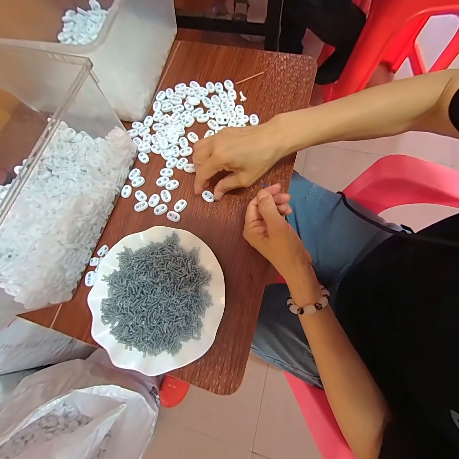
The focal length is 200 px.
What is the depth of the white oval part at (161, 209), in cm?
32.8
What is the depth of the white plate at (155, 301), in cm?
28.1
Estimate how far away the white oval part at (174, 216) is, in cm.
32.3
